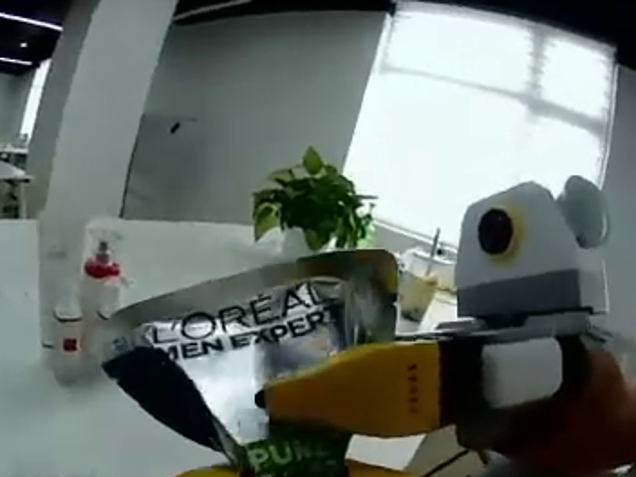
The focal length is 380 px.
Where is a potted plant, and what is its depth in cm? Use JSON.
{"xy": [311, 199], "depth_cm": 113.8}
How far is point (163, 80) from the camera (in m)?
3.323
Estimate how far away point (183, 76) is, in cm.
320.9
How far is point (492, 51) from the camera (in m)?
1.987
